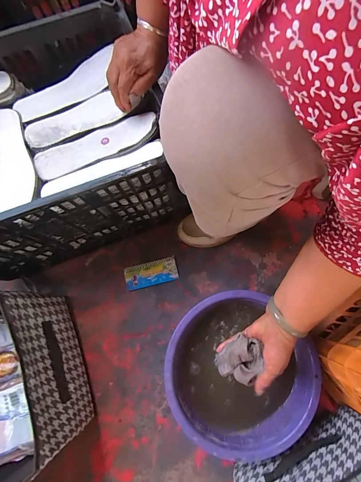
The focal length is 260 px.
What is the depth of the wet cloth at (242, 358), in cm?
43.4
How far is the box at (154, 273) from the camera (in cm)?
63.1
